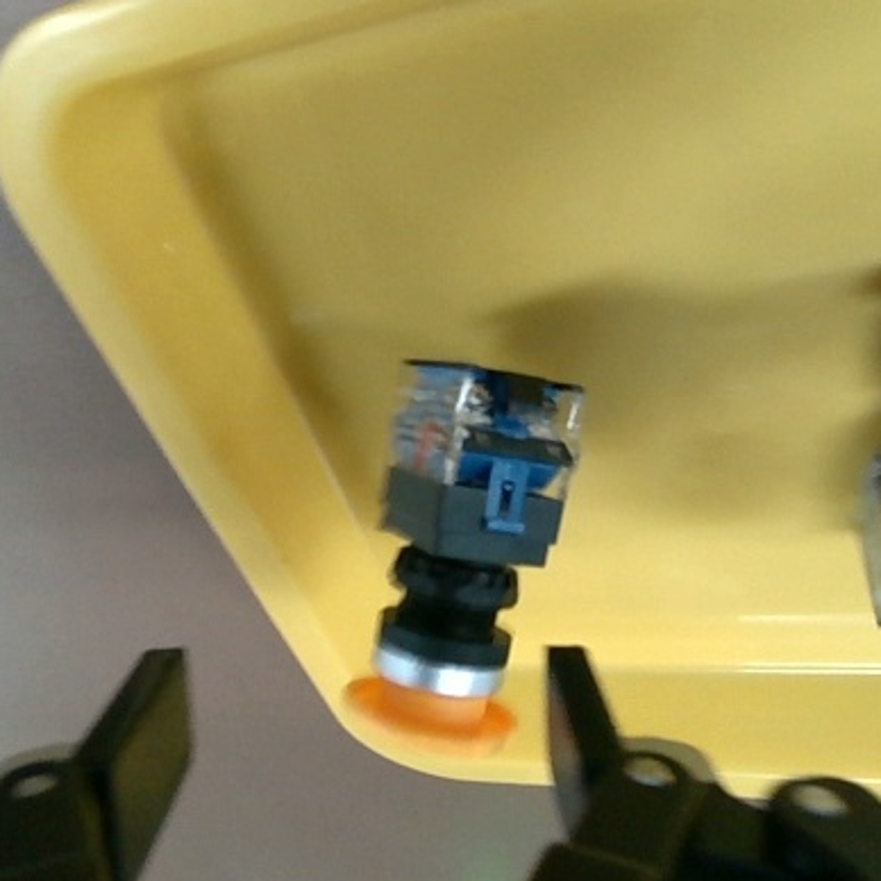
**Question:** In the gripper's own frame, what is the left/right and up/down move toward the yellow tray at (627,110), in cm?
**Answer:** Right 5.2cm, then up 10.8cm.

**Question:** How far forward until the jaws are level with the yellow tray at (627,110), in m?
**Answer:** 0.023m.

